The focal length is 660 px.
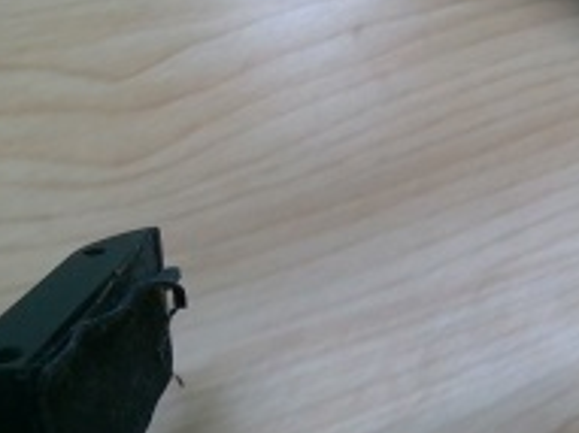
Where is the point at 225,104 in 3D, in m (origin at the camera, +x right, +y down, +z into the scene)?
(-0.014, -0.025, 0.152)

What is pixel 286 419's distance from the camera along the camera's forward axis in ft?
0.36

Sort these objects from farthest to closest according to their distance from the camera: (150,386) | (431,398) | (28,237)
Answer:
(28,237), (431,398), (150,386)

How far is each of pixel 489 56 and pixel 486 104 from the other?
0.053 feet

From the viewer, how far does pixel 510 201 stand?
13.4cm

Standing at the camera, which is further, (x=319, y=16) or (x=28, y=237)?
(x=319, y=16)

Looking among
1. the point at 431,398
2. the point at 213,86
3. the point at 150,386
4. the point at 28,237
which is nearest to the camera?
the point at 150,386

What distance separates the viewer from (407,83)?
0.505 feet

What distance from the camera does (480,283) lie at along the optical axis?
4.85 inches

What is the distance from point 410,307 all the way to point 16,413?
7.4 centimetres

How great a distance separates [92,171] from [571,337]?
10.1 centimetres

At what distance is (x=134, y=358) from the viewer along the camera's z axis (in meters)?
0.09

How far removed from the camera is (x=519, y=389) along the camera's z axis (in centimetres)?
11.1

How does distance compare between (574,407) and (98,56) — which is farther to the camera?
(98,56)

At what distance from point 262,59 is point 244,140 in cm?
2.5

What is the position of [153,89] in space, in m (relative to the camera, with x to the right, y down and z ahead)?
(-0.030, -0.029, 0.155)

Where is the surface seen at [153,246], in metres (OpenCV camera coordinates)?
(-0.019, 0.005, 0.097)

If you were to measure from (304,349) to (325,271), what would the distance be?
17 mm

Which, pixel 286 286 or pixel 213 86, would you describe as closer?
pixel 286 286

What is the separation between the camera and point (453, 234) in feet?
0.43

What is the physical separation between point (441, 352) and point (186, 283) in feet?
0.16

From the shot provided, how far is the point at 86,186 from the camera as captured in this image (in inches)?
5.51

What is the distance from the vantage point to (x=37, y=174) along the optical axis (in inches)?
5.59
